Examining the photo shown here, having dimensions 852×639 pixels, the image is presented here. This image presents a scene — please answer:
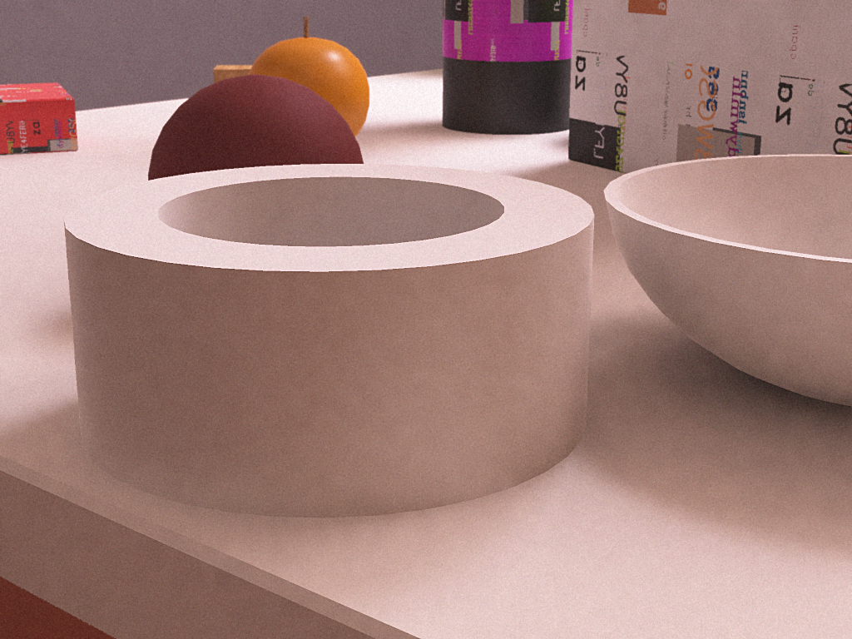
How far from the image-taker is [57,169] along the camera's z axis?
24.13 inches

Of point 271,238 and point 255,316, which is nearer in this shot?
point 255,316

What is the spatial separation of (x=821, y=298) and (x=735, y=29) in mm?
291

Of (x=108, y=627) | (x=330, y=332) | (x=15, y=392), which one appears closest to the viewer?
(x=330, y=332)

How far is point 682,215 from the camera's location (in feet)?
1.207

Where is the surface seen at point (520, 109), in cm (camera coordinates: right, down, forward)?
(5.2, -11.5, 71.7)

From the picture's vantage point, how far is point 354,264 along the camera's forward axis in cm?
23.8

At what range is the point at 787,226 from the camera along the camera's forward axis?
38.1 cm

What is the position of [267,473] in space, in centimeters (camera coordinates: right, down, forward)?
(-3.0, 2.9, 24.5)

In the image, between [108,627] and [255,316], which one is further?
[108,627]

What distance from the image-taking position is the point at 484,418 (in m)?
0.251

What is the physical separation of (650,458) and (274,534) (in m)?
0.084

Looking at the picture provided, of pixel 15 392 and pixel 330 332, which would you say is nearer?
pixel 330 332

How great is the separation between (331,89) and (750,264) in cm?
38.1

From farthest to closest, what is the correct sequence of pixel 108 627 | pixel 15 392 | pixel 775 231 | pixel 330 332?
pixel 775 231 > pixel 15 392 > pixel 108 627 > pixel 330 332

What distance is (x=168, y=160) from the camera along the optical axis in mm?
373

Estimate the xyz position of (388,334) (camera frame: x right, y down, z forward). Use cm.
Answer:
(-0.7, 0.3, 23.8)

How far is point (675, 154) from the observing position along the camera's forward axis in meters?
0.571

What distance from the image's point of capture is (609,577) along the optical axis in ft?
0.735

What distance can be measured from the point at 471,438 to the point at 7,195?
14.17 inches

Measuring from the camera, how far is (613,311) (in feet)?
1.255

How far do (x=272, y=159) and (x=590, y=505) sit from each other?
15.7cm

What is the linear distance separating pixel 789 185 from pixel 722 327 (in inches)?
4.35
